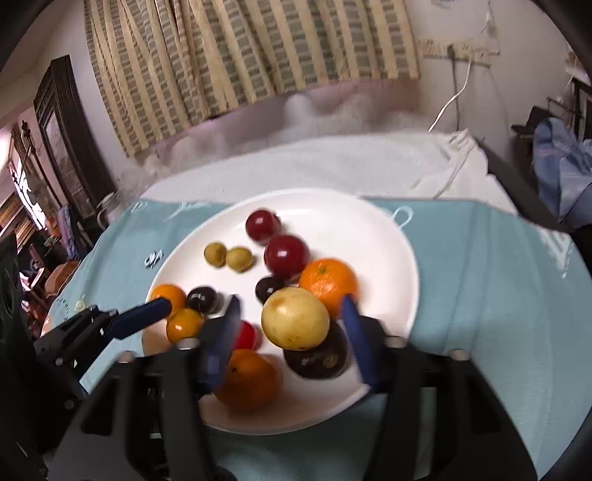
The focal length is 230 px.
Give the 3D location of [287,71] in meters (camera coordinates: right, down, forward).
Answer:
(-0.019, -0.645, 0.689)

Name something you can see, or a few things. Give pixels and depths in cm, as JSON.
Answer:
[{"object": "yellow fruit", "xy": [295, 318], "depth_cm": 11.2}, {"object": "dark purple fruit", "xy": [318, 357], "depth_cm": 12.6}]

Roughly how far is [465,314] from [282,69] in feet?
3.022

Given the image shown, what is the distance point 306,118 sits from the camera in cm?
83.5

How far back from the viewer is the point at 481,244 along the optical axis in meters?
0.149

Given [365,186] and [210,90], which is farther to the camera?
[210,90]

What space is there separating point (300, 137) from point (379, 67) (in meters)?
0.453

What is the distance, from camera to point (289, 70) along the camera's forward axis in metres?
0.681

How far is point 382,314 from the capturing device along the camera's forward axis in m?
0.149

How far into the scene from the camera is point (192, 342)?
7.5cm

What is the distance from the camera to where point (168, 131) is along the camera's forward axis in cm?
90.8

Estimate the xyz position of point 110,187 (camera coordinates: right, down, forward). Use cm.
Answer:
(-126.1, -37.8, 117.1)

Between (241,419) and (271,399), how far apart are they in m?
0.025

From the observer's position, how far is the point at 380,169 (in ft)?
1.040

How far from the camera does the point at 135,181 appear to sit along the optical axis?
0.933 metres

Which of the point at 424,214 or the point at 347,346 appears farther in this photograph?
the point at 424,214

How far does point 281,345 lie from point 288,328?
0.57 inches

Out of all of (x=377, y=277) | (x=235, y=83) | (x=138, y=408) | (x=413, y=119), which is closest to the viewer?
(x=138, y=408)
